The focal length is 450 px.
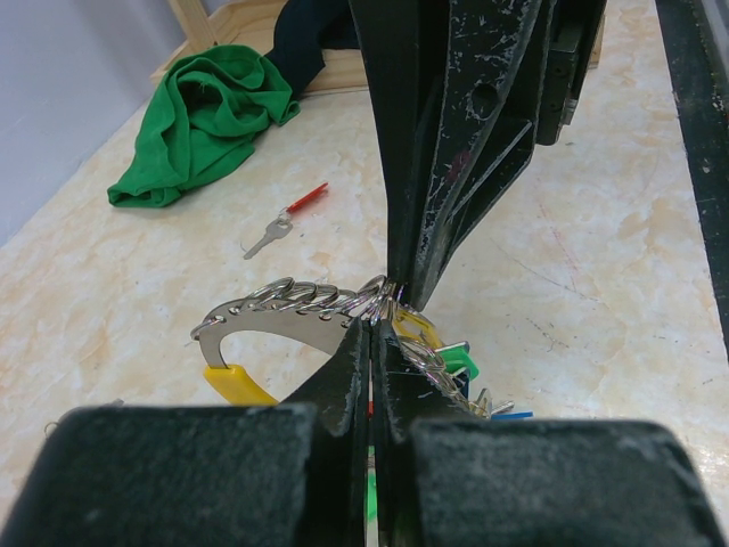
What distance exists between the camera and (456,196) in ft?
0.458

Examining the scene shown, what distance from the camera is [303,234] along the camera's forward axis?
15.79 inches

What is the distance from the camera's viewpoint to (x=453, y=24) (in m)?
0.109

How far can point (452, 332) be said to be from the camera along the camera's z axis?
0.986 feet

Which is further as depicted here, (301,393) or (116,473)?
(301,393)

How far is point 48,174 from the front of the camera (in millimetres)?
573

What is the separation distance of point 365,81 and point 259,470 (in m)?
0.554

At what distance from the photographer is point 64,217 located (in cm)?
53.3

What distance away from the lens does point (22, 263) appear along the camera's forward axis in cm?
48.9

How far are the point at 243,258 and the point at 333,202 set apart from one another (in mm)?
97

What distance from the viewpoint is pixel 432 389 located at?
0.093m

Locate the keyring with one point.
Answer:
(279,317)

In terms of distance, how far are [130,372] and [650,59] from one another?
55.7cm

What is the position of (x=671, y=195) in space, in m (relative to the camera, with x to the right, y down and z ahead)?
(0.223, -0.058, 0.326)

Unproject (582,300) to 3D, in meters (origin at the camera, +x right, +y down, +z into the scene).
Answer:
(0.140, 0.017, 0.291)

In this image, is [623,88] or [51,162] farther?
[51,162]

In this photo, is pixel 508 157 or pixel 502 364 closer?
pixel 508 157

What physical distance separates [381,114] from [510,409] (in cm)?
19.4
